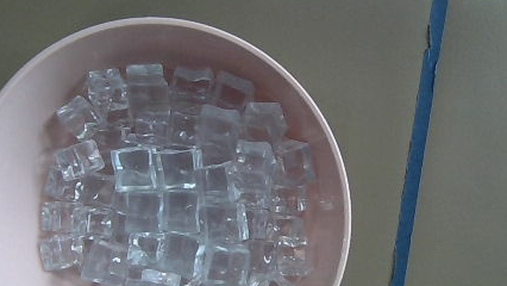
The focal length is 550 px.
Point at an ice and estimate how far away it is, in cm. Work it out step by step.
Position in the image: (77, 160)
Opposite edges: (59, 167), (99, 152)
Apparent size = sqrt((99 - 59)^2 + (167 - 152)^2) = 43 px
Physical size ≈ 2.6 cm
Depth = focal length * physical size / apparent size = 550 * 2.6 / 43 = 33.3 cm
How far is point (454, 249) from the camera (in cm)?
37.5
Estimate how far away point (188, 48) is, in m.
0.302
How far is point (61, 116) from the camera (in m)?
0.322
